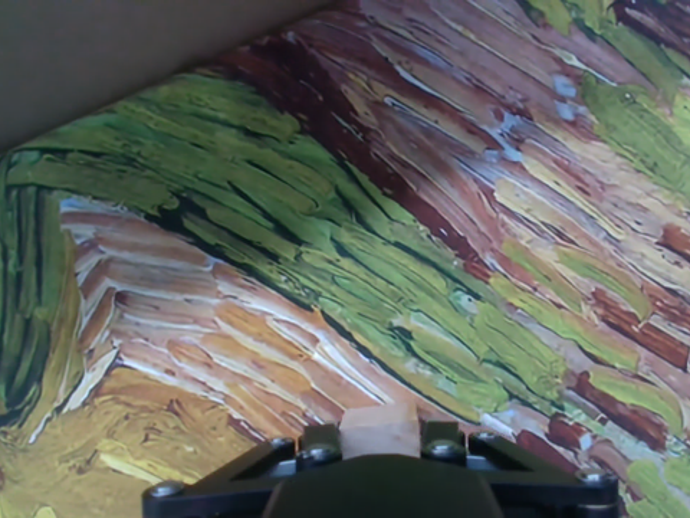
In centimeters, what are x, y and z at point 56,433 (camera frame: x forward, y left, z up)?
(28.9, 12.2, -7.4)

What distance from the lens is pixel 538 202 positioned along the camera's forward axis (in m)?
0.269

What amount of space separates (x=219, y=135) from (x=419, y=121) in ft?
0.279

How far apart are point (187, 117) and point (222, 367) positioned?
4.21 inches

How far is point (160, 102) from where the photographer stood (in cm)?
28.1

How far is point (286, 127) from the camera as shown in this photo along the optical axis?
27.8cm

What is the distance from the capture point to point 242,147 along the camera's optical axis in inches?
11.00

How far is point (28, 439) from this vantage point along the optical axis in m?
0.290

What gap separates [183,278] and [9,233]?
7.6 cm

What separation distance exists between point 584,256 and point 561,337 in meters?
0.035

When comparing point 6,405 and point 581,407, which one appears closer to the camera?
point 581,407

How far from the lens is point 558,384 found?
0.267m

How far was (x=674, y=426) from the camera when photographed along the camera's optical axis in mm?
262

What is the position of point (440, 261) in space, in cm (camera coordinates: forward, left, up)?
(27.3, -4.1, -0.1)

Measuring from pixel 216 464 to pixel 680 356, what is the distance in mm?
200

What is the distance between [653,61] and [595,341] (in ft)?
0.393

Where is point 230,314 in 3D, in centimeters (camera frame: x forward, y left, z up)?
(28.2, 4.9, -2.4)

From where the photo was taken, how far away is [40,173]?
28.5 centimetres

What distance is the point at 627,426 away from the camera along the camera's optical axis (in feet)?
0.866

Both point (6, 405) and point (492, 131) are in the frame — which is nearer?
point (492, 131)
